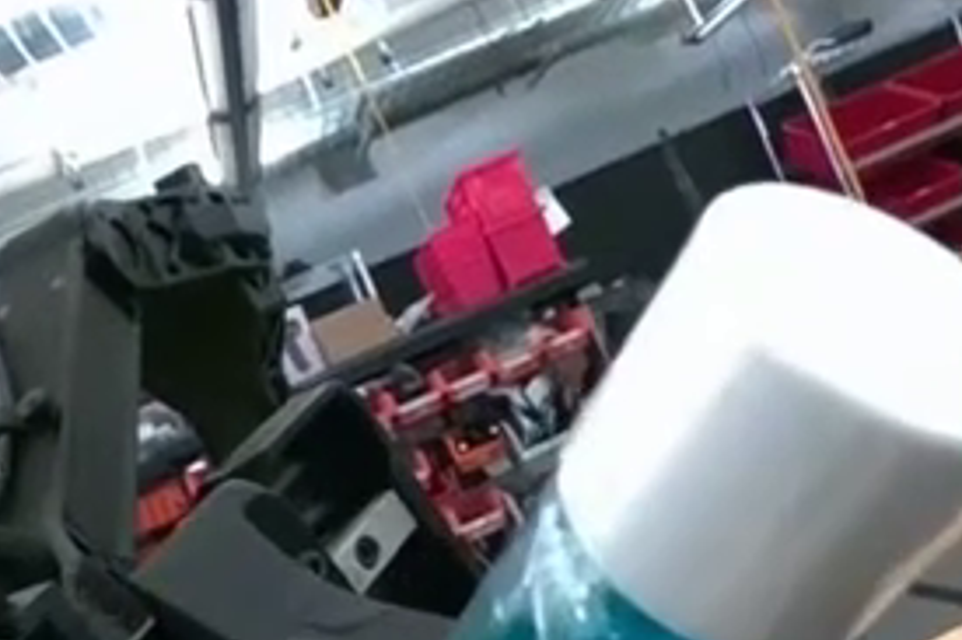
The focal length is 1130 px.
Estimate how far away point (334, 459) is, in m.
0.21
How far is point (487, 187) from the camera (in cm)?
215.8
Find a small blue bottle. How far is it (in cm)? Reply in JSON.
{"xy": [774, 473], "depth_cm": 5.8}
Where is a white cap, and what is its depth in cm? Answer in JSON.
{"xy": [830, 400], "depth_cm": 5.5}
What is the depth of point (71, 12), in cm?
380.4
